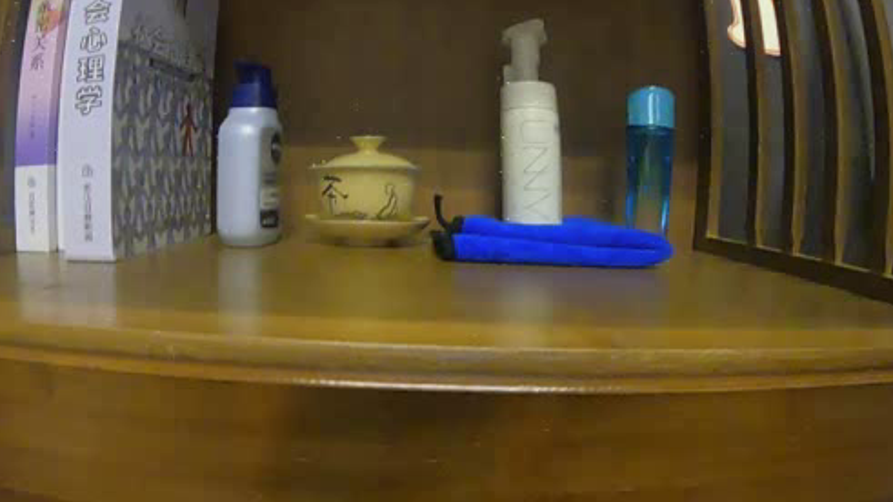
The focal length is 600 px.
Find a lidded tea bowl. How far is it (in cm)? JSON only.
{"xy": [366, 186], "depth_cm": 37.0}
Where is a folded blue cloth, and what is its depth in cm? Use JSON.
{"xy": [555, 242], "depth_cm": 33.0}
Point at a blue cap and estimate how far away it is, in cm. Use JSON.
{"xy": [253, 88], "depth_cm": 35.5}
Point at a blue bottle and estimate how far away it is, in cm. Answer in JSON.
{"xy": [650, 157], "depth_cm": 38.0}
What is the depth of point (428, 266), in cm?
31.9
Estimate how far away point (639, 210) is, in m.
0.398
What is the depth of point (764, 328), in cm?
18.5
